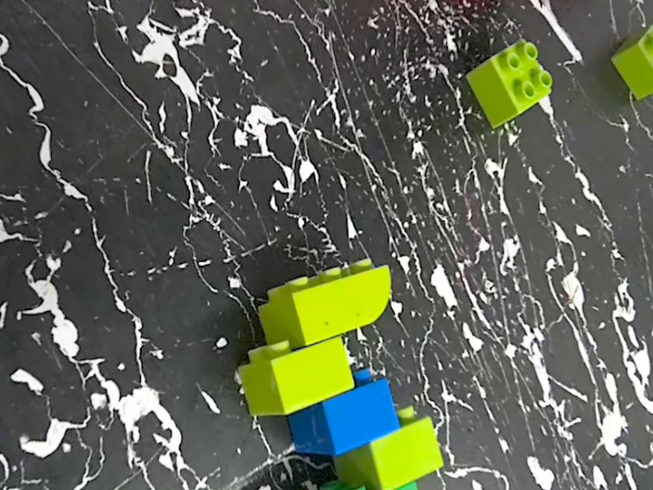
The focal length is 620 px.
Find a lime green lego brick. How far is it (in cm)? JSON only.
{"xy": [317, 308], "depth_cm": 23.3}
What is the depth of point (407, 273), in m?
0.294
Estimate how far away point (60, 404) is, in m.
0.219
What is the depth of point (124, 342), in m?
0.232
